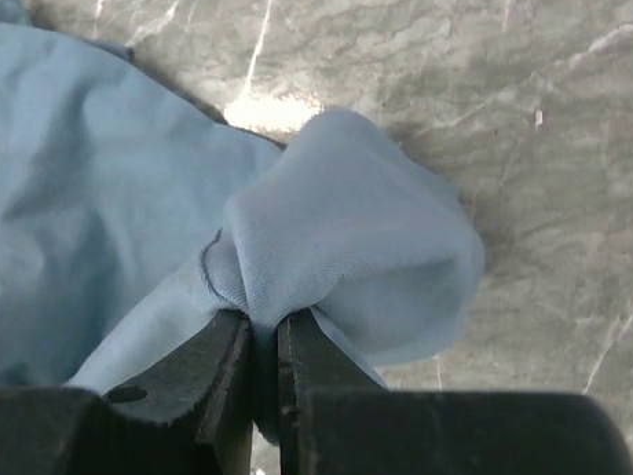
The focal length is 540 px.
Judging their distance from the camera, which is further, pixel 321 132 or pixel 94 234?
pixel 94 234

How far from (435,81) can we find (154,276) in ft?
0.65

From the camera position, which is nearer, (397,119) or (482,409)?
(482,409)

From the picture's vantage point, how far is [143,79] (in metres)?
0.30

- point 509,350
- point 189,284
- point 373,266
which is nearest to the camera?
point 189,284

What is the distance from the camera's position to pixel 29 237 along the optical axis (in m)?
0.30

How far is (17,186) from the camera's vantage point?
30.1 cm

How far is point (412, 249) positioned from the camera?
177 millimetres

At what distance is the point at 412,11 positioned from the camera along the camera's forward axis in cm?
28.1

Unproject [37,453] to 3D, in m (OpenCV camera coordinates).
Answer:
(-0.018, 0.014, 0.035)

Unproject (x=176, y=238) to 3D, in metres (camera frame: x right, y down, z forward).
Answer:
(-0.083, 0.001, 0.317)

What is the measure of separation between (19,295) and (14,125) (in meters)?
0.10

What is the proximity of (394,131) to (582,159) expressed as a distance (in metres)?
0.09

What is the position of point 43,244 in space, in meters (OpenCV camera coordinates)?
(-0.158, 0.004, 0.304)

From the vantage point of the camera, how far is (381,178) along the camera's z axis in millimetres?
203

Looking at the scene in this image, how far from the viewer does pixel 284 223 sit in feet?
0.49

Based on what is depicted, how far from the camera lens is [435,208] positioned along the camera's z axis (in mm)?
203

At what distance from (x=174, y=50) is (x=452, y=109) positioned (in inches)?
6.41

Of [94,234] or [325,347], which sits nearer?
[325,347]

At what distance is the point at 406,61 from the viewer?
285mm

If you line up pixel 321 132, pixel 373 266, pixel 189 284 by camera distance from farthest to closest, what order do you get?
pixel 321 132, pixel 373 266, pixel 189 284

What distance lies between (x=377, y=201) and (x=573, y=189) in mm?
142

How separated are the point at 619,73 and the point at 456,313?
0.471ft
